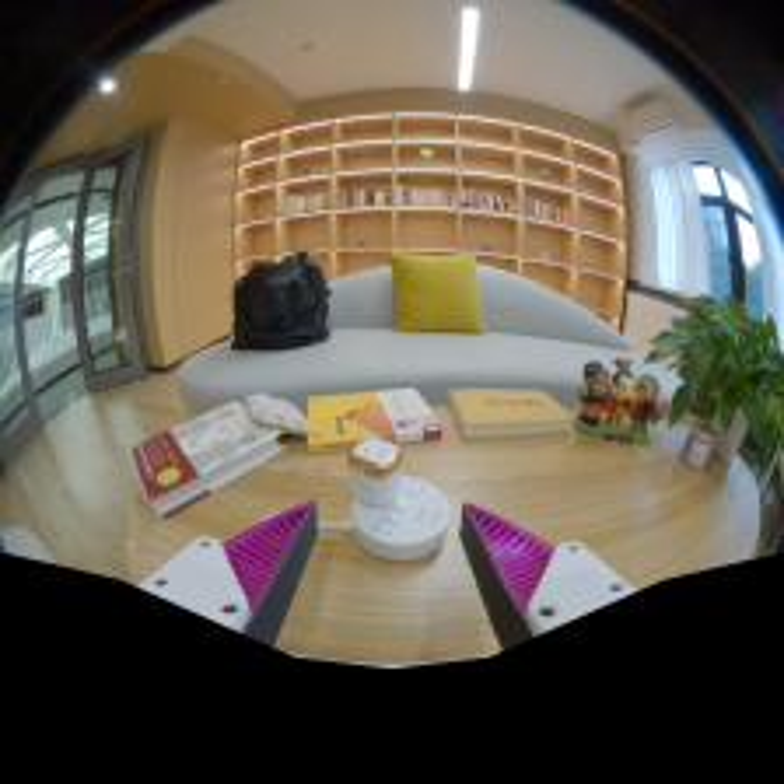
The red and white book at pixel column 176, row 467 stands 4 cm high.
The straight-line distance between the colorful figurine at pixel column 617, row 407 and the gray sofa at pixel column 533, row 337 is 93 cm.
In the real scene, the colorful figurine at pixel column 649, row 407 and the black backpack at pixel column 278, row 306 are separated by 104 cm, point to point.
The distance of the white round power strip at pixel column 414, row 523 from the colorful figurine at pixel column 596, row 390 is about 38 cm.
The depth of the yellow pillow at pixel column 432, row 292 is 125 cm.
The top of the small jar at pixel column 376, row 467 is 9 cm above the table.
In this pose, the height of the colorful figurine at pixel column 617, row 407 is 13 cm.
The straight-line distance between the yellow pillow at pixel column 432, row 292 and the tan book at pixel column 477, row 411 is 88 cm.
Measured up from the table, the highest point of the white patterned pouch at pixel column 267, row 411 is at 6 cm.
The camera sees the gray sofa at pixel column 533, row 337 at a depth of 129 cm.
